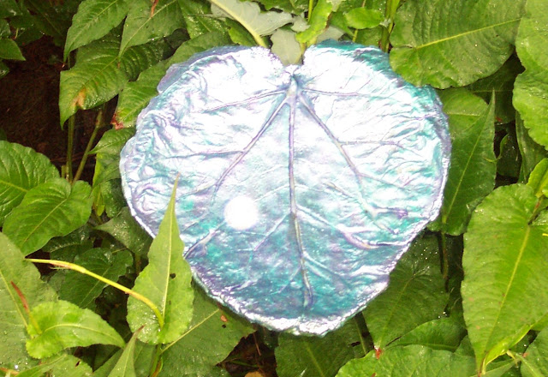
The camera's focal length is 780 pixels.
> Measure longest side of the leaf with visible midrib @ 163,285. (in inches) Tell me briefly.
Looks like 5.0 inches.
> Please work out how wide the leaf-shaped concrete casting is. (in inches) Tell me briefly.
I'd put it at 9.9 inches.
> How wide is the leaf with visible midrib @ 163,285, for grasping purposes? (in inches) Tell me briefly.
I'd put it at 1.8 inches.
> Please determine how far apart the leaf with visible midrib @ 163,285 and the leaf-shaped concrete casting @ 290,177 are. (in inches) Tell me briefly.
Estimated: 5.1 inches.
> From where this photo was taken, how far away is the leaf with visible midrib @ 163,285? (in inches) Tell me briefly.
Close to 24.2 inches.
